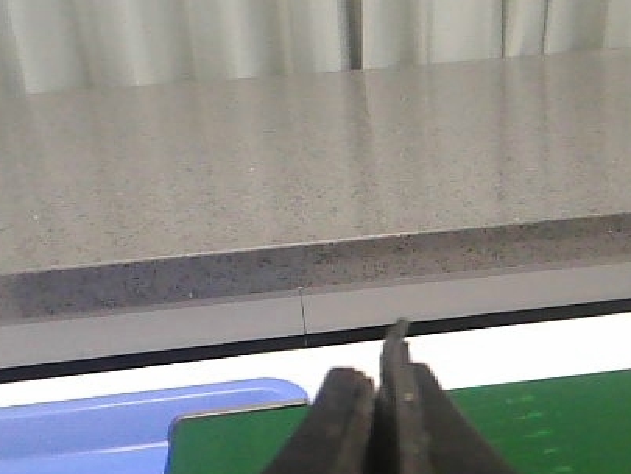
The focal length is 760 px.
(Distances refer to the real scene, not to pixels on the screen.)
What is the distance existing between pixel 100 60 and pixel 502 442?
0.974m

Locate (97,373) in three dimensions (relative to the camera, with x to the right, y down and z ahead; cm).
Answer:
(-17.4, 10.9, 63.2)

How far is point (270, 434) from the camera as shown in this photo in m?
0.425

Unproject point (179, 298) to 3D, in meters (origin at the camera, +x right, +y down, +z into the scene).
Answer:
(-0.106, 0.048, 0.610)

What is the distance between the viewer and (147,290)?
0.605 meters

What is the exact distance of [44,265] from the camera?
59.9 centimetres

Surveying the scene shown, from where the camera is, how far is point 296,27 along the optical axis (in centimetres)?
117.8

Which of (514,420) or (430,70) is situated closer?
(514,420)

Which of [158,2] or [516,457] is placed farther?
[158,2]

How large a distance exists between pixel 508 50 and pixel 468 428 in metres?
1.179

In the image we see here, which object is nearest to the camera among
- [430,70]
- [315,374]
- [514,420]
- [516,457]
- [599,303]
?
[516,457]

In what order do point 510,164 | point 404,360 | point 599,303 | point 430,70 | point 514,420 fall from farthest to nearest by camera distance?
1. point 430,70
2. point 510,164
3. point 599,303
4. point 514,420
5. point 404,360

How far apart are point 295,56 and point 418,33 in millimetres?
197

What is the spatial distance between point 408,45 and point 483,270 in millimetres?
675

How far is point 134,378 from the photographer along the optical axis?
2.037 feet

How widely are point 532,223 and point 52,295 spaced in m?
0.376

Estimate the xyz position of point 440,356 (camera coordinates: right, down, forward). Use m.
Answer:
(0.099, 0.095, 0.604)

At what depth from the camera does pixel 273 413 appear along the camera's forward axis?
440mm

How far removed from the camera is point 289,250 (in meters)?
0.597

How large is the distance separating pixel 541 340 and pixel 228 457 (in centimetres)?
30.4

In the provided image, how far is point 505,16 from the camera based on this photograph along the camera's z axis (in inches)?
46.24

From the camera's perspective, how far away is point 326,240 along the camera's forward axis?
59.8 cm

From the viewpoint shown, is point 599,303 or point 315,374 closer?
point 315,374
